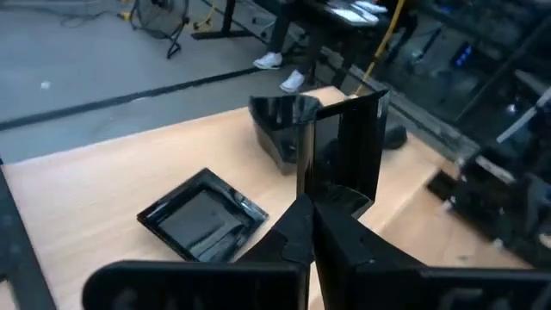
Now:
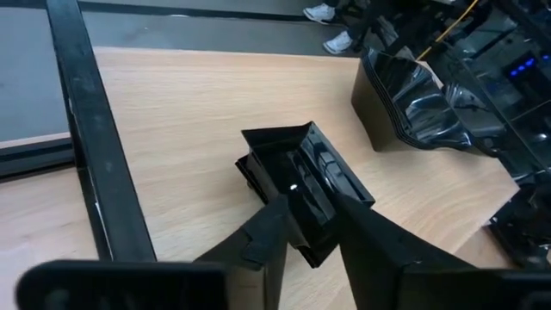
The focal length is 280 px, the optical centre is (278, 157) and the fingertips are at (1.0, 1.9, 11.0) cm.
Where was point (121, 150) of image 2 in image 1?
[26, 235]
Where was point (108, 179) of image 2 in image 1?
[15, 260]
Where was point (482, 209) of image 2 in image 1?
[402, 194]
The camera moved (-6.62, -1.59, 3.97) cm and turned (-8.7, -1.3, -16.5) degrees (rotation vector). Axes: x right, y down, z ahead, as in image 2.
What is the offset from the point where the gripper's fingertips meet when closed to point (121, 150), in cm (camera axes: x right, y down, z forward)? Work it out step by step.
Same point in image 1: (26, 235)
Lens distortion: small
Without the rotation = (26, 235) rotated by (8.7, 1.3, 16.5) degrees = (34, 119)
Parallax in x = 34 − 121 = -87 px
Pixels from centre = 34 − 278 = -244 px
Depth = (focal length × move right − pixels from centre × move ahead) ÷ parallax = (280 × (-6.62) − (-244) × 3.97) ÷ (-87) = (-1853.6 − (-968.68)) ÷ (-87) = -884.92 ÷ (-87) = 10.2 cm
Right of the camera = (x − centre x) × depth ÷ focal length = (121 − 278) × 10.2 ÷ 280 = -5.7 cm
Down from the camera = (y − centre y) × depth ÷ focal length = (150 − 157) × 10.2 ÷ 280 = -0.3 cm
From the fingertips = (right, down, depth) − fingertips = (-5.7, -0.3, 10.2) − (1.0, 1.9, 11.0) = (-6.7, -2.2, -0.8) cm
Would the fingertips close on that exact spot? no
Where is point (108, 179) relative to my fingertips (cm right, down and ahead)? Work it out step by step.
Same point in image 1: (15, 260)
Lens distortion: small
Without the rotation = (15, 260) rotated by (8.7, 1.3, 16.5) degrees = (21, 140)
Parallax in x = 21 − 108 = -87 px
Pixels from centre = 21 − 278 = -257 px
Depth = (focal length × move right − pixels from centre × move ahead) ÷ parallax = (280 × (-6.62) − (-257) × 3.97) ÷ (-87) = (-1853.6 − (-1020.29)) ÷ (-87) = -833.31 ÷ (-87) = 9.6 cm
Right of the camera = (x − centre x) × depth ÷ focal length = (108 − 278) × 9.6 ÷ 280 = -5.8 cm
Down from the camera = (y − centre y) × depth ÷ focal length = (179 − 157) × 9.6 ÷ 280 = 0.8 cm
From the fingertips = (right, down, depth) − fingertips = (-5.8, 0.8, 9.6) − (1.0, 1.9, 11.0) = (-6.8, -1.1, -1.4) cm
Would the fingertips close on that exact spot? no
